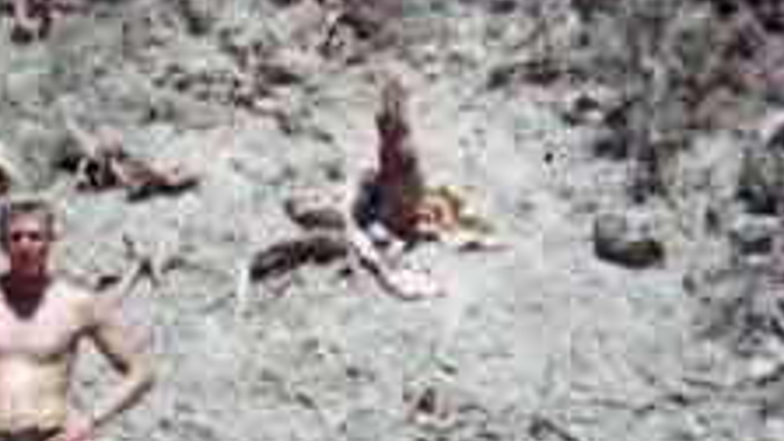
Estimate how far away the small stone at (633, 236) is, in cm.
854.7
